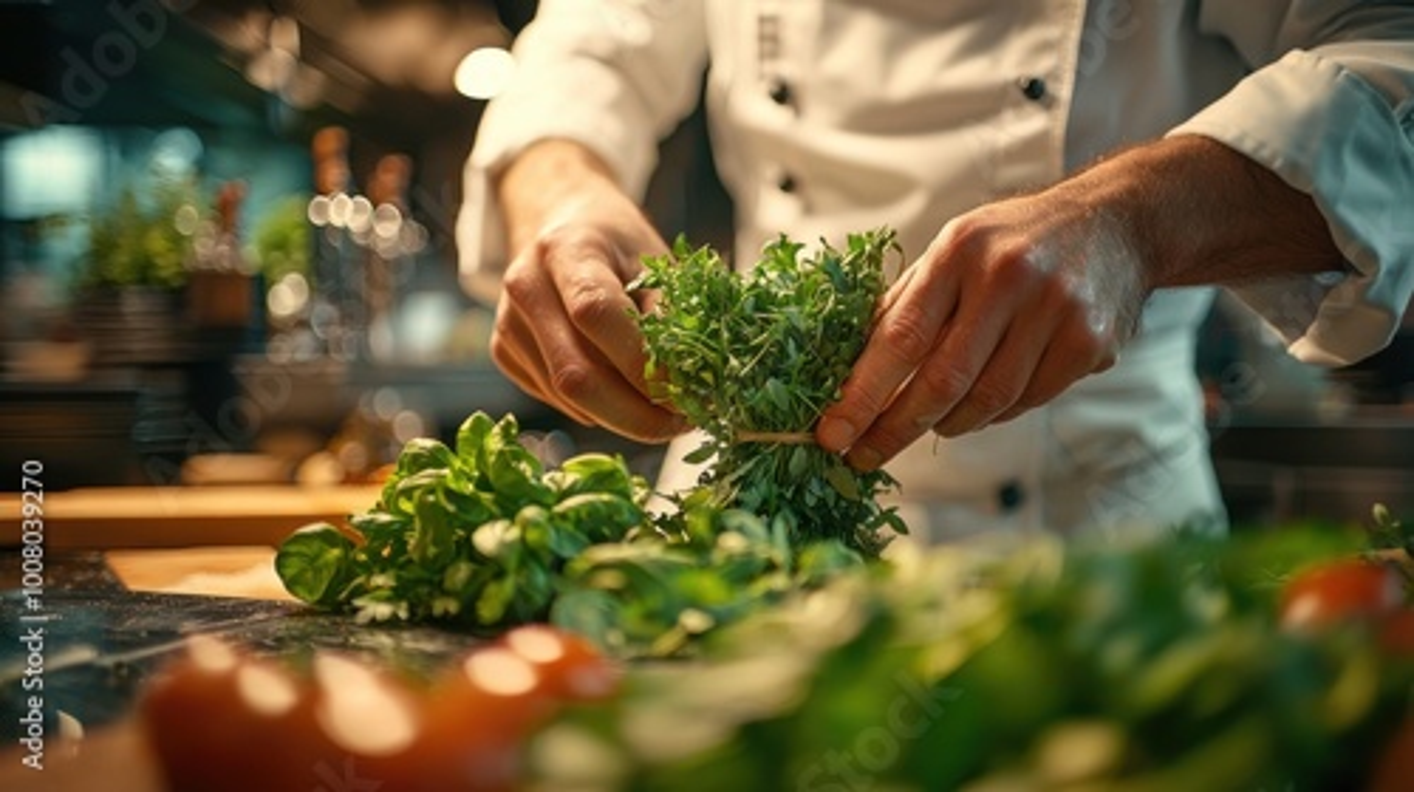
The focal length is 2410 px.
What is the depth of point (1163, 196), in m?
1.30
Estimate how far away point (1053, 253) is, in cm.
123.0
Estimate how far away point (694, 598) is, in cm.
89.1
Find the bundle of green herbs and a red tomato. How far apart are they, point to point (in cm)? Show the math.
Bundle of green herbs: pixel (770, 377), depth ≈ 119.2 cm
Red tomato: pixel (567, 663), depth ≈ 80.7 cm
Gap across the image ≈ 12.6 cm
Depth gap = 119.2 - 80.7 = 38.5 cm
Total distance = sqrt(gap across the image^2 + depth gap^2) = sqrt(12.6^2 + 38.5^2) = 40.5 cm
